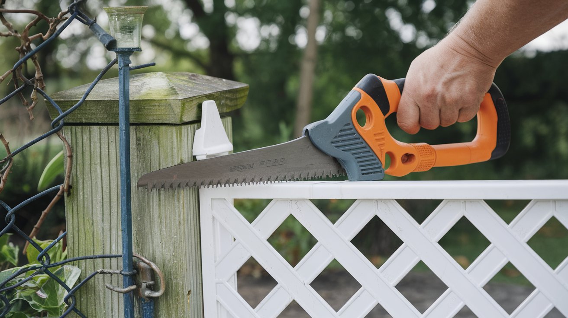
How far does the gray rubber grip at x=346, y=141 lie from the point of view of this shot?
90.6 cm.
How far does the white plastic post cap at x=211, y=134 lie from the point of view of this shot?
91.6 cm.
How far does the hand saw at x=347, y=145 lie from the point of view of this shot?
90.8 cm.
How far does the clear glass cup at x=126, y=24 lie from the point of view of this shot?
85.5 cm.
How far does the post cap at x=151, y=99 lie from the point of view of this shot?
88.0 cm.
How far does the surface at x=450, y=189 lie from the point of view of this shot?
82.6 cm.
